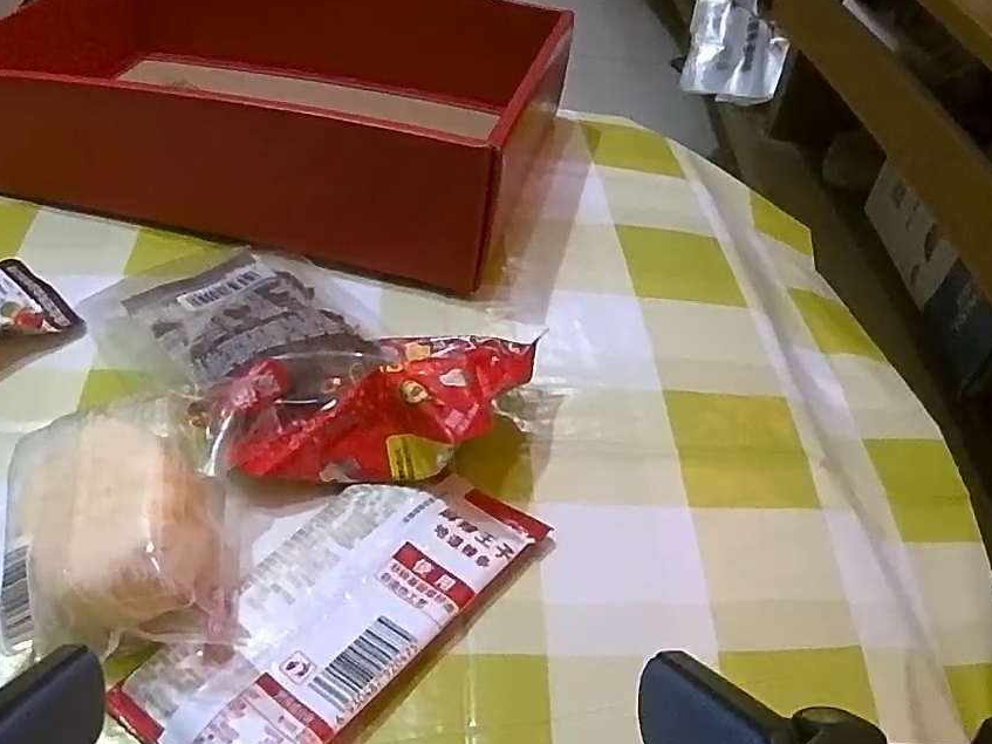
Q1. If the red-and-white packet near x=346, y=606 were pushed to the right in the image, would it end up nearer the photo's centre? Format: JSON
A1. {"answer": "yes"}

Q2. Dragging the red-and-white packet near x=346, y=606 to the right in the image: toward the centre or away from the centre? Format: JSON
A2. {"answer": "toward the centre"}

